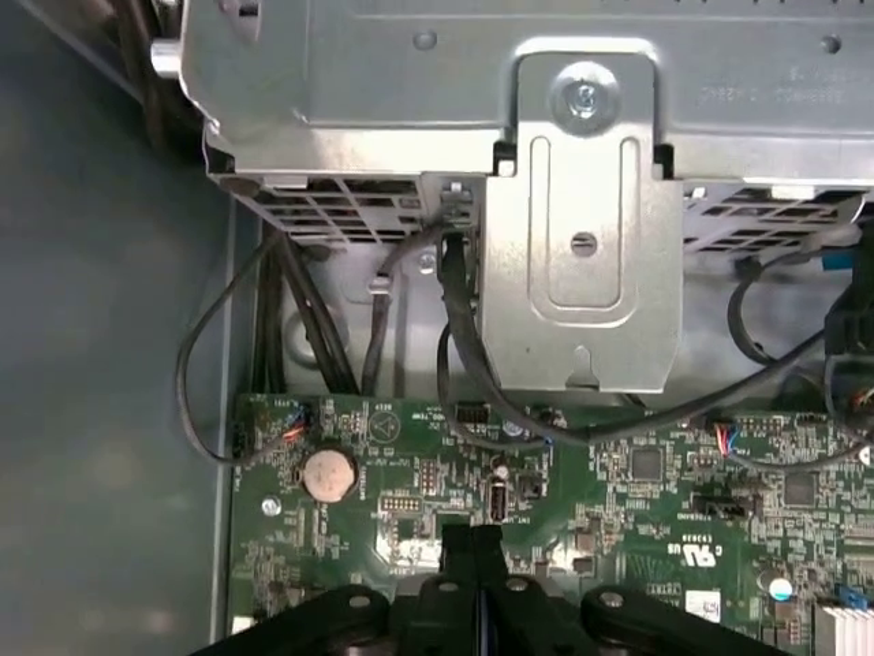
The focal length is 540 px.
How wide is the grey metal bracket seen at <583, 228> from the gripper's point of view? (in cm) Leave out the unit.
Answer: 4.8
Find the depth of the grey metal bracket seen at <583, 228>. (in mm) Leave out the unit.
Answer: 132
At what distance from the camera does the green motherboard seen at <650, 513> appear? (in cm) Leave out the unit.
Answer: 20.8
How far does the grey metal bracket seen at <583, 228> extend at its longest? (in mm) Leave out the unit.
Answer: 81
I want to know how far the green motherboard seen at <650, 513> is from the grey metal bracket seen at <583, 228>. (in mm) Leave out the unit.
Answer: 130
